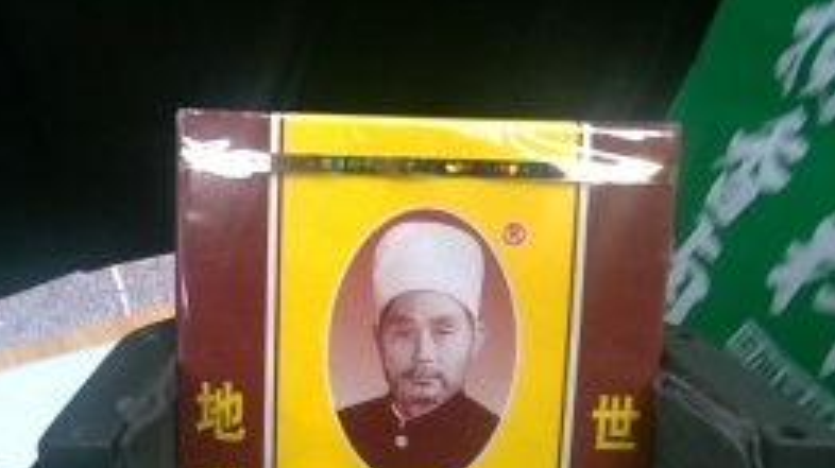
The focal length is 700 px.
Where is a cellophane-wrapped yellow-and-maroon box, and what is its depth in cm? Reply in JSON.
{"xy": [422, 259], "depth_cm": 8.3}
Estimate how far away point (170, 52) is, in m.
1.014
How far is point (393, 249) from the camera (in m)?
0.083
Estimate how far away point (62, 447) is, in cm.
6.8
